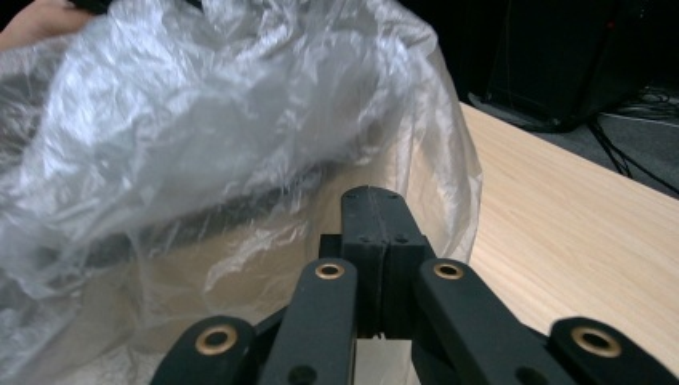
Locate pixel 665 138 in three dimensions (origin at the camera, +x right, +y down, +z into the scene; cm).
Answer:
(146.3, -23.9, 155.1)

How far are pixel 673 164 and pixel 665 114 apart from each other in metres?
0.444

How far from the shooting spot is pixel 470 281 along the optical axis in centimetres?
6.8

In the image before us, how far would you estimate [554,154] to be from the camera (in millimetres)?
504

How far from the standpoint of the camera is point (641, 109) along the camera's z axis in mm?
1727

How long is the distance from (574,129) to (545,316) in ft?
5.406

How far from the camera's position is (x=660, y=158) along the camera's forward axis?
4.769 feet

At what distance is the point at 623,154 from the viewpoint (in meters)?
1.483

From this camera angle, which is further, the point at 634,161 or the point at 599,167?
the point at 634,161

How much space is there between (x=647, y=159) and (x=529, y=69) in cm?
61.2

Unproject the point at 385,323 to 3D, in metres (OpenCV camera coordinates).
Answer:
(0.011, 0.031, 0.082)

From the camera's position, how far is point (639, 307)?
317mm

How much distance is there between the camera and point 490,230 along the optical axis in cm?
40.3

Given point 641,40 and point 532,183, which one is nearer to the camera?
point 532,183

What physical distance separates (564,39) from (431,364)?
1.710 m

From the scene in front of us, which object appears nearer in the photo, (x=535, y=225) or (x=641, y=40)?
(x=535, y=225)

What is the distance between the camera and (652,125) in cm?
162.8
